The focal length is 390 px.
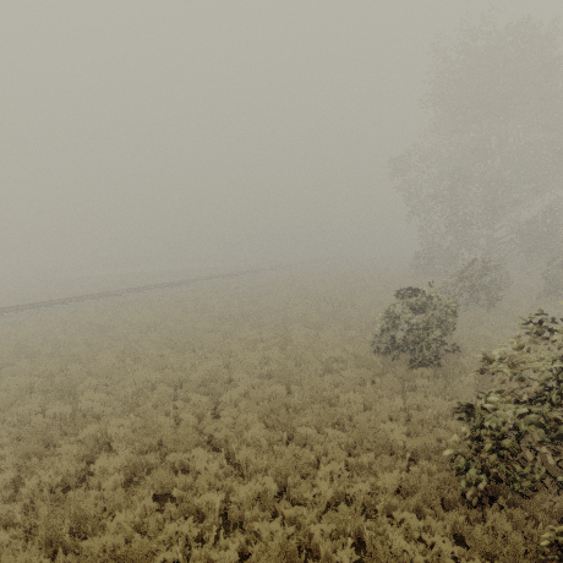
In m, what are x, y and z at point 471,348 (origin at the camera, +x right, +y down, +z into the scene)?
(7.46, 2.70, 15.44)

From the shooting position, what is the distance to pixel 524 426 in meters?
5.70

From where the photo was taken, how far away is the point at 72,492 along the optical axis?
6.76 metres

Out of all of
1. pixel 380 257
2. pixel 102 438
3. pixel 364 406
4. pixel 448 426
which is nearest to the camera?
pixel 102 438

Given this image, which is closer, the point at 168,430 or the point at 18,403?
the point at 168,430

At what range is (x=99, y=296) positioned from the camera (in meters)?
30.0

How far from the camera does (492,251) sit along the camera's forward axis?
31.6m

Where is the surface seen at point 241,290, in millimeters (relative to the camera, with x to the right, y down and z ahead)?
(-3419, 949, 33275)

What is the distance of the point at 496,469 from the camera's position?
6.03m

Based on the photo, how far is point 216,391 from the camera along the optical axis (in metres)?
11.2

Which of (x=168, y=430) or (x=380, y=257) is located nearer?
(x=168, y=430)

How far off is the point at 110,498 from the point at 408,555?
513 cm

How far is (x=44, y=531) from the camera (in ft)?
17.7

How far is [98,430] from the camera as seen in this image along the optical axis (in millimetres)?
9413

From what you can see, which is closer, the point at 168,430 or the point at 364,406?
the point at 168,430

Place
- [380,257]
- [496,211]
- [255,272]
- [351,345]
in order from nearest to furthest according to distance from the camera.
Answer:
[351,345] < [496,211] < [255,272] < [380,257]

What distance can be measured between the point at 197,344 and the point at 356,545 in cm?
1198

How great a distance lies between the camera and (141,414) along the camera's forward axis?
994 cm

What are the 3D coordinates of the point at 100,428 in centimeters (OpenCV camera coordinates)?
(-443, 363, 910)

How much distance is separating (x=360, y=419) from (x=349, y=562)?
3.62 meters

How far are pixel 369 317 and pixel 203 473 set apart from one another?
51.0ft
